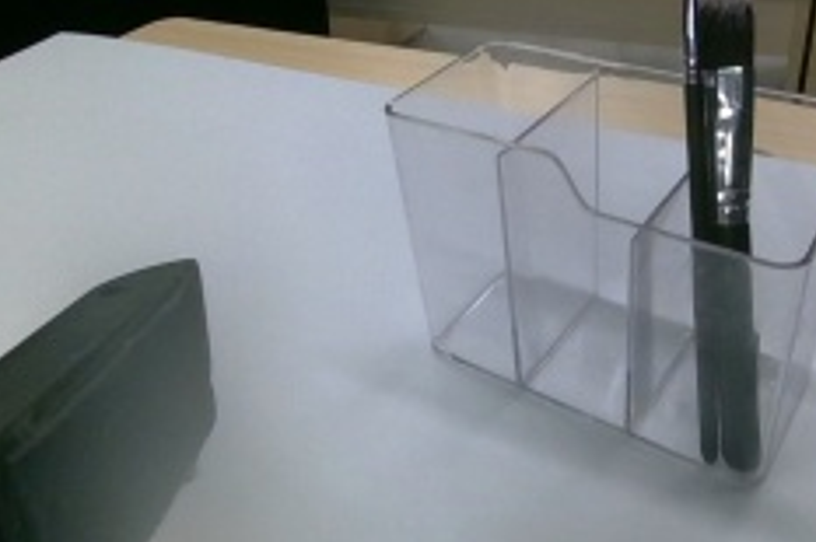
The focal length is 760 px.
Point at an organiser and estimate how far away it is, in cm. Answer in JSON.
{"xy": [523, 298], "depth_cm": 23.8}
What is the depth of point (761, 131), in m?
0.222
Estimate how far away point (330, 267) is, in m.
0.335
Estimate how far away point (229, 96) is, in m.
0.489
